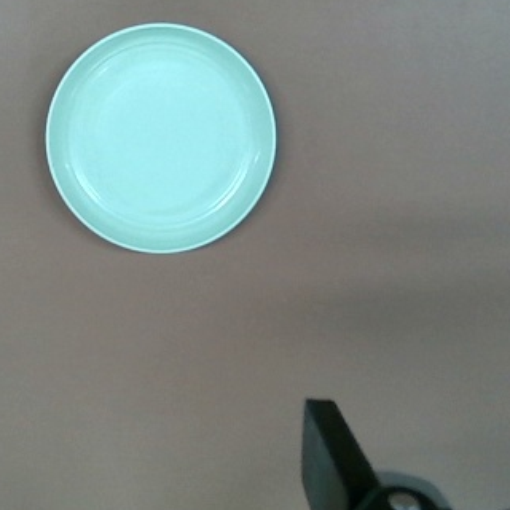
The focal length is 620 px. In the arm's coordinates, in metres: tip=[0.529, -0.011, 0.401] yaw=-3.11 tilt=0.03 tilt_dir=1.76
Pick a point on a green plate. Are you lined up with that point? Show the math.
Green plate: pixel (160, 136)
Going straight down, the gripper lands at: (149, 190)
Offset right in the image ~ 0.011 m
Offset up in the image ~ 0.049 m
Image right, in the arm's axes = (cos(yaw), sin(yaw)) = (cos(-3.11), sin(-3.11)) = (-1.000, -0.032)
Image up, in the arm's axes = (-sin(yaw), cos(yaw)) = (0.032, -1.000)
Move = offset right * image right + offset up * image up = 0.011 * (-1.000, -0.032) + 0.049 * (0.032, -1.000) = (-0.009, -0.049) m
Target = tip + move = (0.529, -0.011) + (-0.009, -0.049) = (0.520, -0.060) m
Length of the move = sqrt((-0.009)**2 + (-0.049)**2) = 0.050 m
Lined up (within 0.02 m)? 0.050 >= 0.02, so no
